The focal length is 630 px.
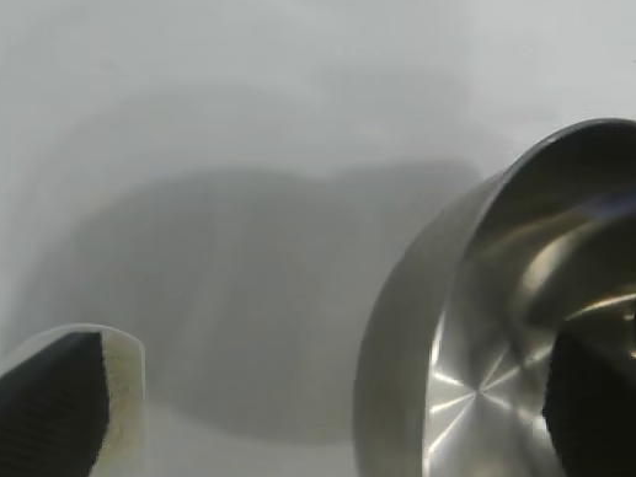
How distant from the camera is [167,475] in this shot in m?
0.332

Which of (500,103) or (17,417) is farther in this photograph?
(500,103)

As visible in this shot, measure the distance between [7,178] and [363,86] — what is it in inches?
8.34

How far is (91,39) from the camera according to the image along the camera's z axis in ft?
1.184

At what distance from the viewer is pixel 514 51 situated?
44.0 centimetres

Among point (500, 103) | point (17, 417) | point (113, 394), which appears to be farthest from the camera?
point (500, 103)

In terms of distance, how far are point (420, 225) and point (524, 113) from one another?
116mm

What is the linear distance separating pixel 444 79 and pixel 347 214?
0.119m

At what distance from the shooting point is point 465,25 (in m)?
0.434

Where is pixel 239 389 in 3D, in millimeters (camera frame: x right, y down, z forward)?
(-43, 82, 348)

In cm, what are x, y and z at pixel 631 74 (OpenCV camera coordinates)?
(23.2, -12.2, 46.5)

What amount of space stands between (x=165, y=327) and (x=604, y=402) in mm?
275

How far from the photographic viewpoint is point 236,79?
38.1cm

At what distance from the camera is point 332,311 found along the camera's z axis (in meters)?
0.369

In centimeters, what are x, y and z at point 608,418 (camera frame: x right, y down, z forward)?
(4.6, 2.8, 10.1)

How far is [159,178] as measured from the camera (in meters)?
0.358

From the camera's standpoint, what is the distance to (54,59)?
13.91 inches

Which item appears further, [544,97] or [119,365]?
[544,97]

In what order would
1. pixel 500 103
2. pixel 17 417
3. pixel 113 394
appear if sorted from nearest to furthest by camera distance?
pixel 17 417 → pixel 113 394 → pixel 500 103

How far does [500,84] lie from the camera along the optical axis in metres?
0.431

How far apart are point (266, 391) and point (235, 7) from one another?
229mm

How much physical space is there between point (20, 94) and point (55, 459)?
290mm

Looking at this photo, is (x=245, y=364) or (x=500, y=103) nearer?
(x=245, y=364)
